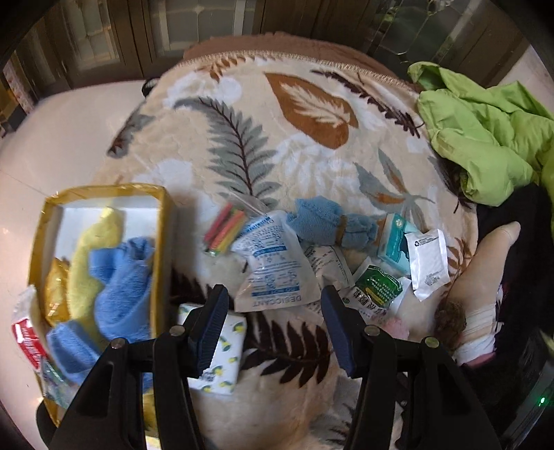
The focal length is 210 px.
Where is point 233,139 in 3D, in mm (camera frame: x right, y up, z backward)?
(-47, 105, -218)

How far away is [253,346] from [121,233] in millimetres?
164

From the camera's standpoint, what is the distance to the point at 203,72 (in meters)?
0.246

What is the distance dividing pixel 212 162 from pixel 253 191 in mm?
56

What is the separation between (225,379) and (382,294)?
158 millimetres

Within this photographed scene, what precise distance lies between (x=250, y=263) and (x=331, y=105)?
9.49 inches

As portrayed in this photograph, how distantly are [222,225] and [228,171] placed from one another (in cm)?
6.5

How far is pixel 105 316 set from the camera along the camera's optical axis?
106 mm

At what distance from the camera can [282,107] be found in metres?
0.238

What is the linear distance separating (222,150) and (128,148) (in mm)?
124

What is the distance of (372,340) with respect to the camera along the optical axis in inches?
2.70

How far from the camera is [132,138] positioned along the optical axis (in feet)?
0.675

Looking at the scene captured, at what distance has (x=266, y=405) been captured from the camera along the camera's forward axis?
0.497 ft

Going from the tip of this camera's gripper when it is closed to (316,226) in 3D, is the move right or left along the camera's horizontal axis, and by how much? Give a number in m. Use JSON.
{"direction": "right", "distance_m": 0.035}

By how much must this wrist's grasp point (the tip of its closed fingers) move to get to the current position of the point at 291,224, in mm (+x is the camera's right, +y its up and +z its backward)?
(14, 43, -50)

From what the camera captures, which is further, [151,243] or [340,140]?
[340,140]

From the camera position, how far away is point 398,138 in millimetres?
275

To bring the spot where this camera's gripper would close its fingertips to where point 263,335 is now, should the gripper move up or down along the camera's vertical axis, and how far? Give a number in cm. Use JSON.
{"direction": "down", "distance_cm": 5.4}

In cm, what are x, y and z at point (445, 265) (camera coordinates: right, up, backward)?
(21.5, -4.0, -20.5)

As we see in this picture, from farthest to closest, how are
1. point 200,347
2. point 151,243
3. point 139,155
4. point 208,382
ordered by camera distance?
1. point 139,155
2. point 151,243
3. point 208,382
4. point 200,347

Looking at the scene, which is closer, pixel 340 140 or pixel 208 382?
pixel 208 382

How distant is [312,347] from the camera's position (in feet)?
0.567

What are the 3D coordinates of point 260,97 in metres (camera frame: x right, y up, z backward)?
(-0.020, 0.180, -0.239)

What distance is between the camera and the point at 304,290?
0.159 m

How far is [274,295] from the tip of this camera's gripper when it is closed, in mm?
28

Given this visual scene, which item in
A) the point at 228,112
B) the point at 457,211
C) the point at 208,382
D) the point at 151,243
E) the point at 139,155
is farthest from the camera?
the point at 457,211

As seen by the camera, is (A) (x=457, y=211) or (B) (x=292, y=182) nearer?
(B) (x=292, y=182)
